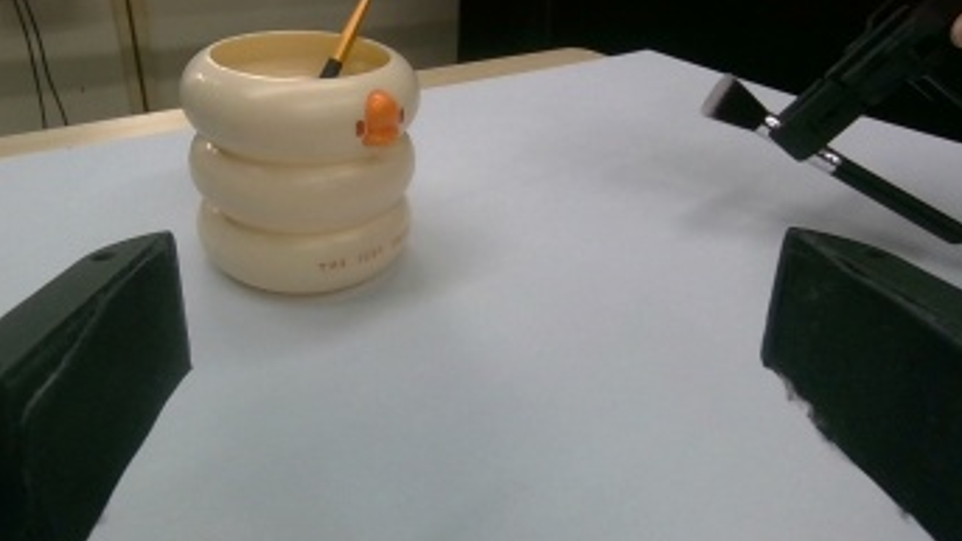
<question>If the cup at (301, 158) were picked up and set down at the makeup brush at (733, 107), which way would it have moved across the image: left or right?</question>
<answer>right</answer>
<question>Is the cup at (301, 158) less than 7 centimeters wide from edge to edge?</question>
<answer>No.</answer>
